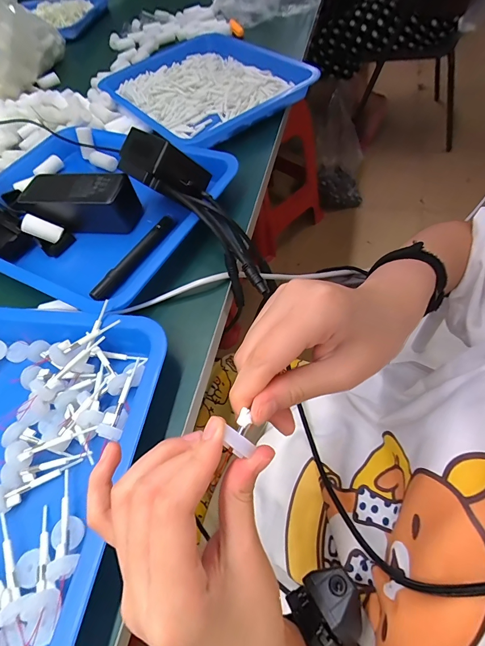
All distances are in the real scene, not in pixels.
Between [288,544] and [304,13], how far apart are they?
924 mm

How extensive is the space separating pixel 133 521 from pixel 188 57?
0.767 metres

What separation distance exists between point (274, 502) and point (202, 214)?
1.001ft

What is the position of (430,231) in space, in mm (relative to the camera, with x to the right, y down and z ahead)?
(189, -92, 340)

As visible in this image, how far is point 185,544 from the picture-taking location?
0.134 metres

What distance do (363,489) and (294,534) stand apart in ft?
0.282

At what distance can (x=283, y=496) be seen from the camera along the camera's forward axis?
13.93 inches

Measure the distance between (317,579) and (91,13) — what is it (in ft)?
4.107

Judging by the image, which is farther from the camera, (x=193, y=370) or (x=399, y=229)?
(x=399, y=229)

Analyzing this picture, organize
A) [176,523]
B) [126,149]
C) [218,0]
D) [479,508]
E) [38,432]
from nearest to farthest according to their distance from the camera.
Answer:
[176,523] → [479,508] → [38,432] → [126,149] → [218,0]

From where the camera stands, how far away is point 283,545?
33.8 centimetres

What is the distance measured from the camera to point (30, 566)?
225 millimetres

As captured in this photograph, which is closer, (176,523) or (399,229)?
(176,523)

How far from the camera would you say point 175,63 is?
63.5cm

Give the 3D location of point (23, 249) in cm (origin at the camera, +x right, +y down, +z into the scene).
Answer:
(-26.4, -8.9, 40.8)

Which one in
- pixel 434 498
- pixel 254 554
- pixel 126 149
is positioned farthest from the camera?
pixel 126 149

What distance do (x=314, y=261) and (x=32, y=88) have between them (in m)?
1.039

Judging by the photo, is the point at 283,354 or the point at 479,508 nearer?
the point at 283,354

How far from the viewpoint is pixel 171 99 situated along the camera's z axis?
553 mm

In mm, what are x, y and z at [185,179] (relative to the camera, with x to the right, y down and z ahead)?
(-63, -159, 374)

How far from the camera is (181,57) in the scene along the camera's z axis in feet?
2.074

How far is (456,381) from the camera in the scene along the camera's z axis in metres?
0.277

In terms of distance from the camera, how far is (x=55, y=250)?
0.404 metres
